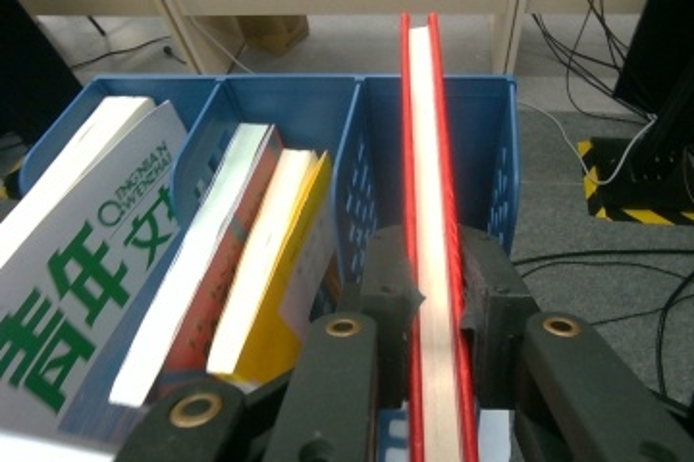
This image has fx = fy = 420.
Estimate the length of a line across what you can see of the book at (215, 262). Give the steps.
Real size ≈ 16.3 cm
Edges: (148, 401), (278, 132)
Apparent size = √((278 − 148)² + (401 − 132)²) = 299 px
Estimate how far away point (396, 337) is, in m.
0.077
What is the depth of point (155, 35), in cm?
195.0
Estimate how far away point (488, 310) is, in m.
0.075
